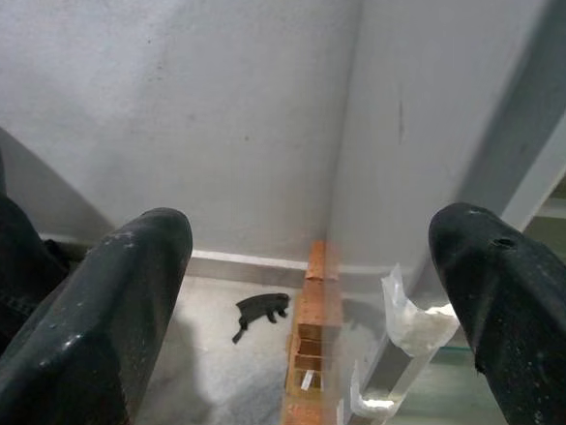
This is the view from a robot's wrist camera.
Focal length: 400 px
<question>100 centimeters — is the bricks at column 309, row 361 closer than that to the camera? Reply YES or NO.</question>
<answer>YES.</answer>
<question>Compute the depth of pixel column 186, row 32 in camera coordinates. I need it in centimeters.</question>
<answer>56.2 centimeters.</answer>
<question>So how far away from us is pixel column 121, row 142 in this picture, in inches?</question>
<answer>28.3 inches.</answer>
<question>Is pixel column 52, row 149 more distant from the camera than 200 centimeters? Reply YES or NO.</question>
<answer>NO.</answer>
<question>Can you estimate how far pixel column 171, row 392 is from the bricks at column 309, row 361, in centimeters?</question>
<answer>28.5 centimeters.</answer>
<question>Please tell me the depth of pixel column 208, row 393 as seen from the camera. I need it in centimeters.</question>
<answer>78.8 centimeters.</answer>
